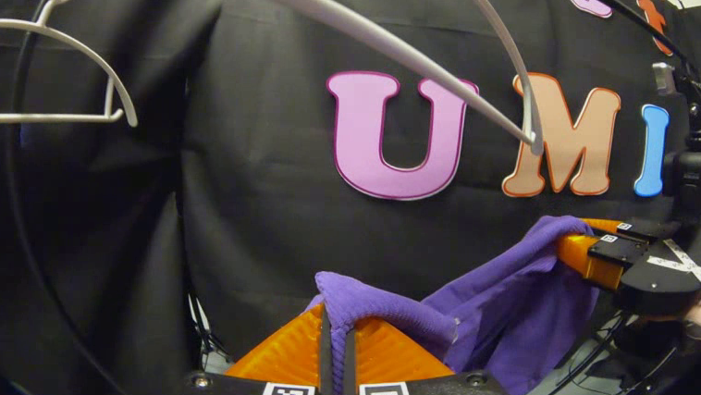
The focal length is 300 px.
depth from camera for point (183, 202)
around 59.7 cm
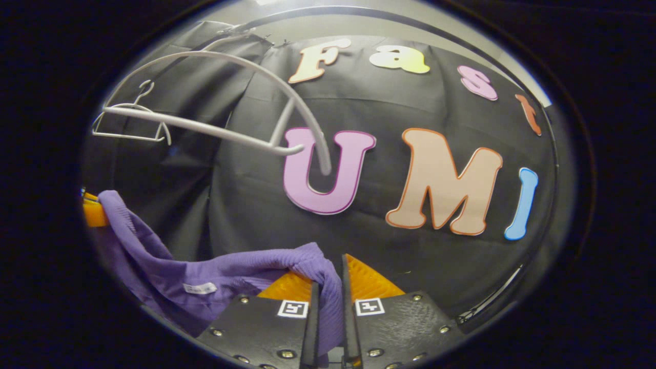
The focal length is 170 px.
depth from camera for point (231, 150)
around 59.4 cm
